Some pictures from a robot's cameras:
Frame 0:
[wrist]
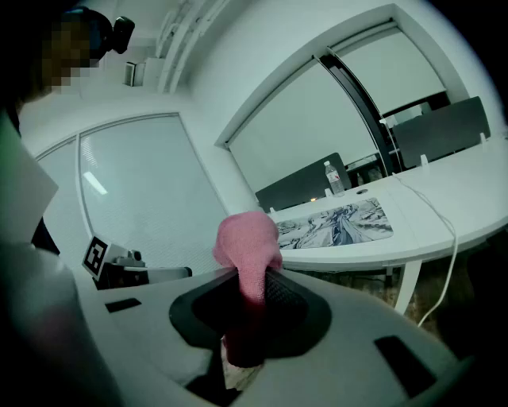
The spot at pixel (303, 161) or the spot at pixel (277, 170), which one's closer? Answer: the spot at pixel (303, 161)
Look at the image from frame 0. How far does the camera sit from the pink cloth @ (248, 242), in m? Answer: about 0.107 meters
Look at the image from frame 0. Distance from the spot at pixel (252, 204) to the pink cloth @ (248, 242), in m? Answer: about 1.397 meters
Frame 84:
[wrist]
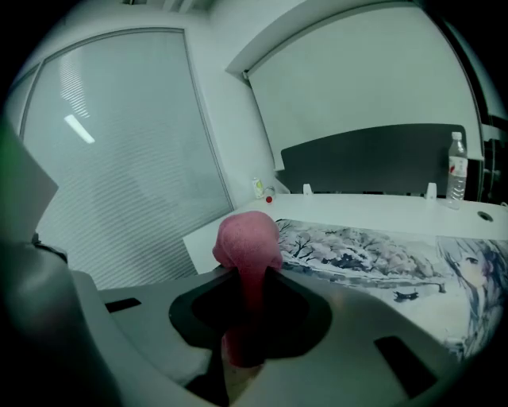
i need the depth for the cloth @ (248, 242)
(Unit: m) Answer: about 0.105 meters
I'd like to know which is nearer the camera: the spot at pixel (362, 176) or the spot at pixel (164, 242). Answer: the spot at pixel (362, 176)
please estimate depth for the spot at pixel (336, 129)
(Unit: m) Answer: about 0.489 meters
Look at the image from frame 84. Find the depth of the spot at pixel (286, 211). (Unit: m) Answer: about 0.482 meters
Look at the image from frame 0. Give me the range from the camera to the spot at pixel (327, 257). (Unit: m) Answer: about 0.304 meters
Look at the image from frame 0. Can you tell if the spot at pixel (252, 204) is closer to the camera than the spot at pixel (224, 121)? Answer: no
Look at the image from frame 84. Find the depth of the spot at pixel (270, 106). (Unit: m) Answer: about 0.687 meters
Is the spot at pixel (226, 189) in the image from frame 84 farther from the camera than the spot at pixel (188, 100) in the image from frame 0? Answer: no
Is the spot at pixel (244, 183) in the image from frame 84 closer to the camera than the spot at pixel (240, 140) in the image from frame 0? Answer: yes
